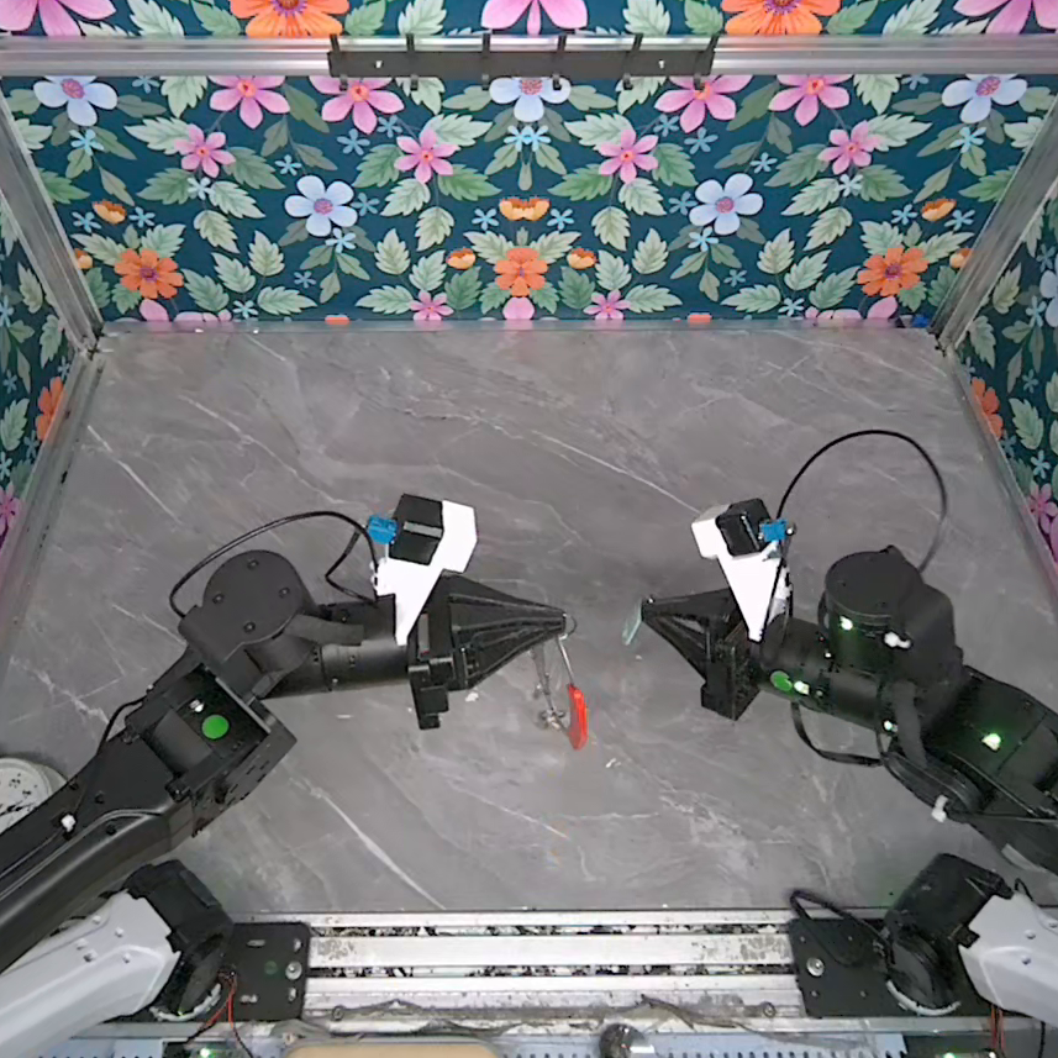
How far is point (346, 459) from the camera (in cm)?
109.4
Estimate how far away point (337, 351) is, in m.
1.214
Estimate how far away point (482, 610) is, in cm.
57.4
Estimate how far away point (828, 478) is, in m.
1.085
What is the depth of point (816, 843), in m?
0.824
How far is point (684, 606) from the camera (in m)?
0.718
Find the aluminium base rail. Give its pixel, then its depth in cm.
(747, 968), 76.7 cm
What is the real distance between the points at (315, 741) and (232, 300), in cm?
61.8
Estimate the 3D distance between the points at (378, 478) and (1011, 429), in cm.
79.7
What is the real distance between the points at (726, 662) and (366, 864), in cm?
40.7
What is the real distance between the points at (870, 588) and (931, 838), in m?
0.432
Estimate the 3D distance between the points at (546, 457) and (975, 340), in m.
0.633
